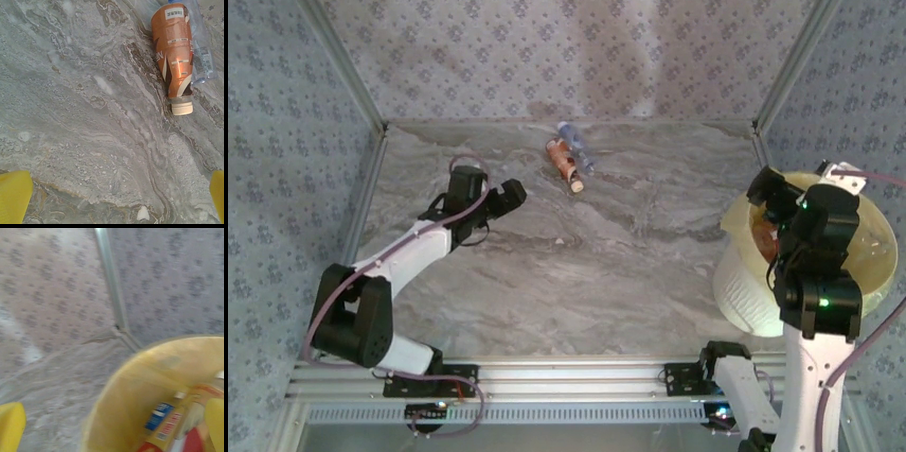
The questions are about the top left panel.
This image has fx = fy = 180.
Q1. how far is it the surface at 199,152 to the small white crumb at 143,214
I need it in mm.
A1. Around 158 millimetres

Q2. Let me know the depth of the small white crumb at 143,214. I need it in mm.
A2. Around 240 millimetres

Q3. So how far away from us is the surface at 119,109 in this picture (mm)?
A3. Around 251 millimetres

Q4. Estimate, in the real 3D scene, the distance from the surface at 187,46 to the surface at 198,87. I need it in mm.
A4. Around 124 millimetres

Q5. Compute the norm of the vector from the surface at 119,109 to the surface at 177,90. I need it in mm.
A5. Around 98 millimetres

Q6. How far back from the lens is the surface at 39,129 (mm)?
A6. Around 194 millimetres

Q7. How far off is the surface at 177,90 from whoever took this picture (mm)?
A7. Around 279 millimetres

